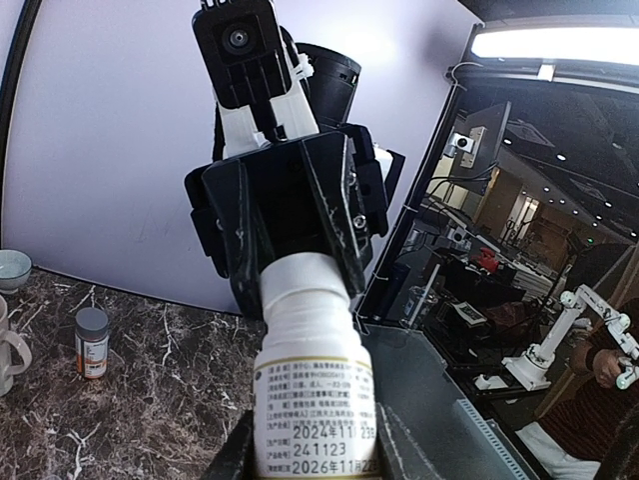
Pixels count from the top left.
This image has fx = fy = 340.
Where along the depth axis is the surface at 222,43, counting from the camera? Use a full sentence. The camera is separated from the surface at 222,43 by 0.126 metres.
Can you see whether the surface at 53,17 or the surface at 542,176 is farther from the camera? Use a full sentence. Of the surface at 53,17 and the surface at 542,176, the one with the larger depth is the surface at 542,176.
The surface at 468,292 farther than the surface at 343,85 by? Use a full sentence. Compared with the surface at 343,85, the surface at 468,292 is farther from the lens by 3.167 metres.
Give me the depth of the surface at 508,350. Use a full sentence. The surface at 508,350 lies at roughly 3.141 metres from the camera.
camera to the surface at 117,416 distance pls
Use a full sentence. The surface at 117,416 is at a depth of 0.405 metres.
What is the distance between the surface at 508,350 and the surface at 468,292, measured point to point? Use a full sentence. The direct distance between the surface at 508,350 and the surface at 468,292 works out to 0.799 metres.
